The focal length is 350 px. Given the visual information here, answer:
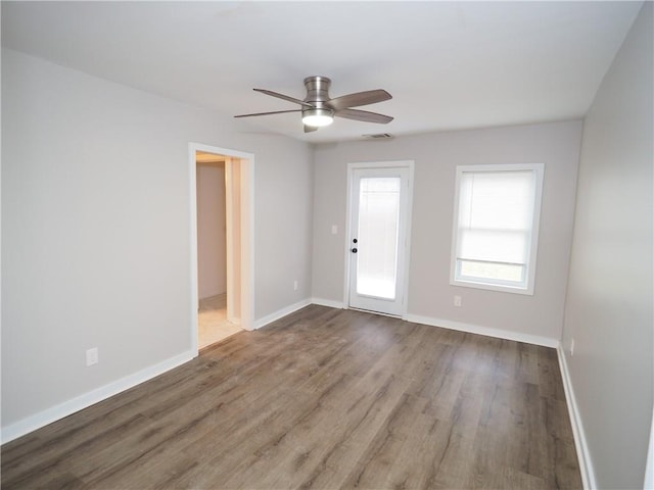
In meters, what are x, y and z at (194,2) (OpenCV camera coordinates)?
(-0.61, -1.11, 1.62)

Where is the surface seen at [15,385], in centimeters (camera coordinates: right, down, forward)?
(-200, 90, 227)

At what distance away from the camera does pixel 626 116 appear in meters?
1.81

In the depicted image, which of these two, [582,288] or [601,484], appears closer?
[601,484]

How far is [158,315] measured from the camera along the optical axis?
10.4 feet

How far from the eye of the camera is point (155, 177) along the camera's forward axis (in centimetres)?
302

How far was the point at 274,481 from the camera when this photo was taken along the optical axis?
200cm

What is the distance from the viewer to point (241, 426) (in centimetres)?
248

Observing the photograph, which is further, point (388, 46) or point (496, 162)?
point (496, 162)

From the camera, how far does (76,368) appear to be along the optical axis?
8.49 feet

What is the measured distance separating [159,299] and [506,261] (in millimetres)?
3728

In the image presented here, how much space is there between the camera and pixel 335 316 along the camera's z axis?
4875mm

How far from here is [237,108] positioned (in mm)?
3361

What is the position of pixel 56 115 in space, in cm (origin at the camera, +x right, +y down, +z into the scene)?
(-181, -87, 237)

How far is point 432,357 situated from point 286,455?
1969 mm

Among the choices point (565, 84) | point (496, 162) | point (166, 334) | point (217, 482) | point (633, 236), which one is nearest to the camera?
point (633, 236)

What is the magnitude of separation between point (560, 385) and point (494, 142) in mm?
2589

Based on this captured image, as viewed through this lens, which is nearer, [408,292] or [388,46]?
[388,46]

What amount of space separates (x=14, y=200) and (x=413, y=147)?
3.94 meters

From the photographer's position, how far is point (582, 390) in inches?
93.6

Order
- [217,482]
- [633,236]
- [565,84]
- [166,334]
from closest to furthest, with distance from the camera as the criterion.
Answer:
[633,236] → [217,482] → [565,84] → [166,334]

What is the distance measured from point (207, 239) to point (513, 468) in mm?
5020

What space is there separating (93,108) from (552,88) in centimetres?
341
